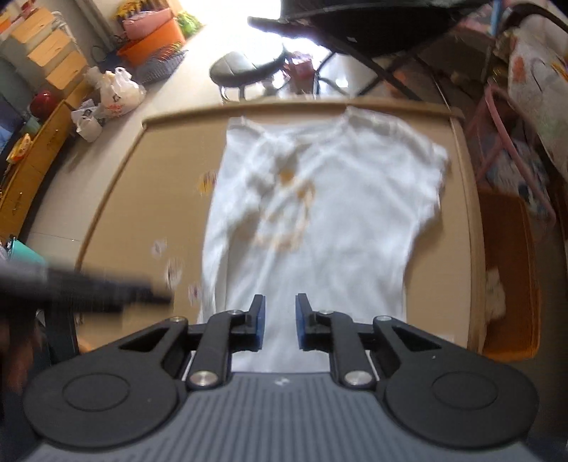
camera range to the white T-shirt near (320, 213): 9.5in.
distance from camera to pixel (286, 328): 8.1in.
camera-nearest of pixel (194, 331) and pixel (385, 231): Pixel (194, 331).
depth to pixel (374, 161): 9.8in.
depth reading for pixel (277, 274): 8.9in.
d(the white T-shirt near (320, 213), pixel (286, 328)): 4.2in.
larger camera distance pixel (332, 18) or pixel (348, 94): Pixel (348, 94).
